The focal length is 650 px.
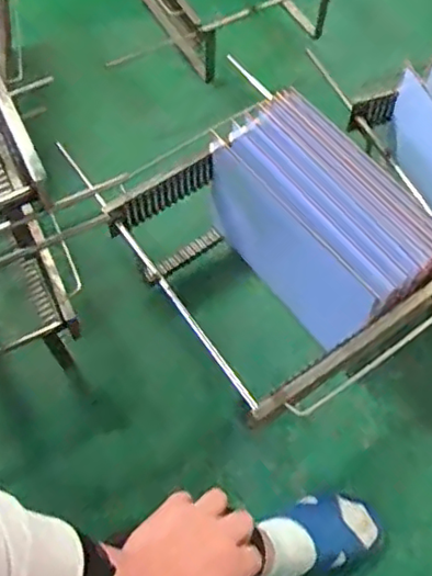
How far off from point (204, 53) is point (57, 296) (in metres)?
0.79

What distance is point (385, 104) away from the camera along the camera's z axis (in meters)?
1.28

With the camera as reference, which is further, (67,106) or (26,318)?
(67,106)

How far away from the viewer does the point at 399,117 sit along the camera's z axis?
1256 mm

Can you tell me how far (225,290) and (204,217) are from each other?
0.15 m

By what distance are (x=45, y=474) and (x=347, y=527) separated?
0.53 meters

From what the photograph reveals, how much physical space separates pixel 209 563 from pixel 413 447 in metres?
0.74

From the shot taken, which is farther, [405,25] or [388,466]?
[405,25]

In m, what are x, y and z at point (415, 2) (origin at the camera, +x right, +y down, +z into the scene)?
(0.614, -0.878, 1.925)

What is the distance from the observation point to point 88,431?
4.032ft

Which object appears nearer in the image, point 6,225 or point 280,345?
point 6,225

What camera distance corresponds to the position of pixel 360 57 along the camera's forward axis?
2.08 m

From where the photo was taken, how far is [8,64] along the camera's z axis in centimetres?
125.5

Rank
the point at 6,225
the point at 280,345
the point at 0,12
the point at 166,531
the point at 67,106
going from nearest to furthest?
the point at 166,531 < the point at 6,225 < the point at 280,345 < the point at 0,12 < the point at 67,106

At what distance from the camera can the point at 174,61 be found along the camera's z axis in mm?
1495

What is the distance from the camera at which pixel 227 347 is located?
1.21 m

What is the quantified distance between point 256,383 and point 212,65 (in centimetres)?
83.0

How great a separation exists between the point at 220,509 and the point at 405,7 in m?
1.79

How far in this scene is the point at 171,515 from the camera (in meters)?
0.61

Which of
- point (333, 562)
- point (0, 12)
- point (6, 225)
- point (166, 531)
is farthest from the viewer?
point (0, 12)

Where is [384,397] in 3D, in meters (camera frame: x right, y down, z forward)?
(0.299, 0.191, 1.209)

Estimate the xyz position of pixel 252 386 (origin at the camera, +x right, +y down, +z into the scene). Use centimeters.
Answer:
(6.1, 16.4, 113.8)

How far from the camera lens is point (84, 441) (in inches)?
48.22
